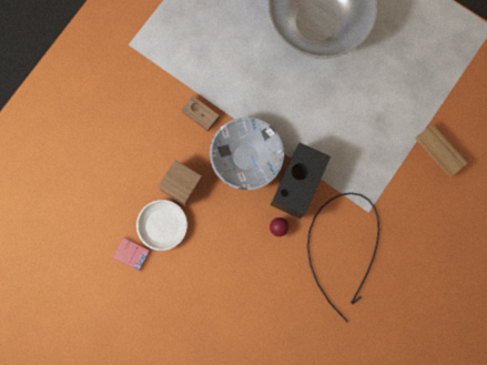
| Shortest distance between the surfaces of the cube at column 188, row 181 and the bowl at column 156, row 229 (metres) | 0.007 m |
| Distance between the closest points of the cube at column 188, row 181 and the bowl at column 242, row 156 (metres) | 0.023 m |
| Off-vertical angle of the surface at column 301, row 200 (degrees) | 90° |
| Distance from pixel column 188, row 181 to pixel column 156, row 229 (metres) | 0.108 m |
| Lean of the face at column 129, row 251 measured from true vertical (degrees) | 90° |
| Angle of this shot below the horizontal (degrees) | 81° |
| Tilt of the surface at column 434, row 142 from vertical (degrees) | 89° |
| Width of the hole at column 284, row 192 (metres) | 0.014 m |
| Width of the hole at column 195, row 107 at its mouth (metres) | 0.016 m |
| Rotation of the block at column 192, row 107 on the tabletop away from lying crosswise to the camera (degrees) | 37° |
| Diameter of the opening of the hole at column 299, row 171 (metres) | 0.030 m |
